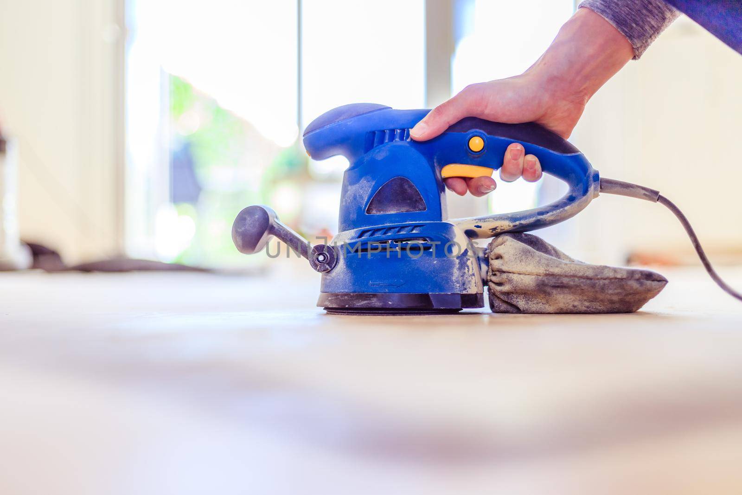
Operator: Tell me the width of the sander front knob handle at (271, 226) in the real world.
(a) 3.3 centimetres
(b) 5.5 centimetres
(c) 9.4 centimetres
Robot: (a) 3.3 centimetres
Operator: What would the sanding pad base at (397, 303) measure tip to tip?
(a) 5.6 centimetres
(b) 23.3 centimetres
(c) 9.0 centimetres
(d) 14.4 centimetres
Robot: (d) 14.4 centimetres
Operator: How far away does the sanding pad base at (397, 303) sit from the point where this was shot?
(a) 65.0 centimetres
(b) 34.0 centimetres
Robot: (a) 65.0 centimetres
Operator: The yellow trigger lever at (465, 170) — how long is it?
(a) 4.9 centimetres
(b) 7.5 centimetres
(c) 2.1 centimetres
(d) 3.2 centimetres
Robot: (a) 4.9 centimetres
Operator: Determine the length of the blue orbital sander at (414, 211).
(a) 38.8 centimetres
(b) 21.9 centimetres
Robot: (a) 38.8 centimetres
